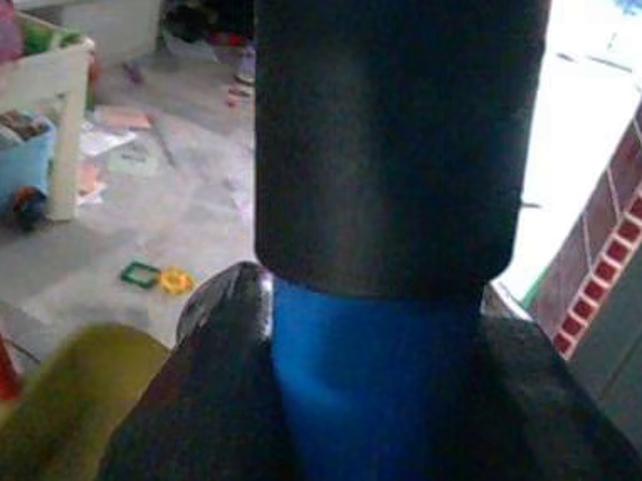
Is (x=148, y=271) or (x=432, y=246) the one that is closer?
(x=432, y=246)

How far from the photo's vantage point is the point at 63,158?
4.327 ft

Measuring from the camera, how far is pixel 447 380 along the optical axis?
6.6 centimetres

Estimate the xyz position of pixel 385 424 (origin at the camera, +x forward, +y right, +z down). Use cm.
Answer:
(6.5, 0.6, 1.7)

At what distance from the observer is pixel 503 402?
0.220 ft

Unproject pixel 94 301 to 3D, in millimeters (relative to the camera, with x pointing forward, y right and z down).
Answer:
(1198, -405, 110)

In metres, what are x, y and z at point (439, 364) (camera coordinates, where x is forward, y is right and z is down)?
(0.064, 0.011, 0.012)

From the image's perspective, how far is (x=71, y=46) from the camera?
3.957 feet

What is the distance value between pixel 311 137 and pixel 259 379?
0.03 meters

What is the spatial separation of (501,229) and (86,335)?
469 millimetres

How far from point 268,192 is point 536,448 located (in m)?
0.03

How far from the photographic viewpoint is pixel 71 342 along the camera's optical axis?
0.48 metres

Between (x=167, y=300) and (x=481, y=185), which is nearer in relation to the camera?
(x=481, y=185)

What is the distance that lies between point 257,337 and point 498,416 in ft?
0.08

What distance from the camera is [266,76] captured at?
61 mm

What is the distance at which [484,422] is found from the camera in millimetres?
67

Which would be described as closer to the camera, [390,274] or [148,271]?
[390,274]

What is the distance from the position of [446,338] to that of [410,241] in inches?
0.43

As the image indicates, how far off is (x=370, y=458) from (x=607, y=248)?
1.672 feet

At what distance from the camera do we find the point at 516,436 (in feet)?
0.21

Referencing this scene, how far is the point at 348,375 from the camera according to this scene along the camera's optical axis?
6.3 centimetres
